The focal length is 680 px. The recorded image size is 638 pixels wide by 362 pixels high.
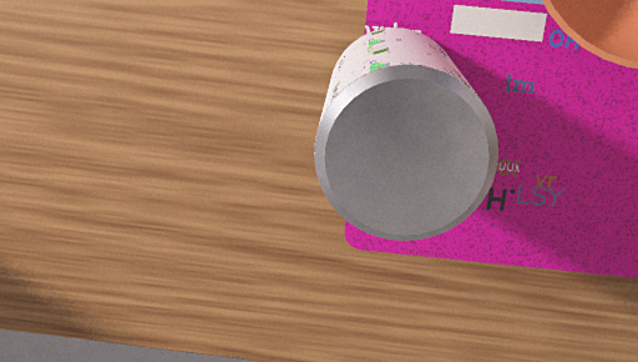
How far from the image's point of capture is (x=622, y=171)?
362 mm

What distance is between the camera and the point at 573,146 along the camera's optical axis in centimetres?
35.9

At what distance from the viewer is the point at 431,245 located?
0.383m

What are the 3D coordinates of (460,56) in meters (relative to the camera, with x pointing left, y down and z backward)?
(-0.073, -0.064, -0.348)

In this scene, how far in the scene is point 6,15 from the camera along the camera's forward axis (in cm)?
35.7

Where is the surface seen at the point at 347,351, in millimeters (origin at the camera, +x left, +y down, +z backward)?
(-17, 101, -409)

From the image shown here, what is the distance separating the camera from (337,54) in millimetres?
352

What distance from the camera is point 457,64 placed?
0.349m

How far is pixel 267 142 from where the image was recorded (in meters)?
0.370

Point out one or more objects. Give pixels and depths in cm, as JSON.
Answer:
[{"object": "can", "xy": [403, 139], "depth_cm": 23.8}]

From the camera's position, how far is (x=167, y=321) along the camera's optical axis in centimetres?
41.1
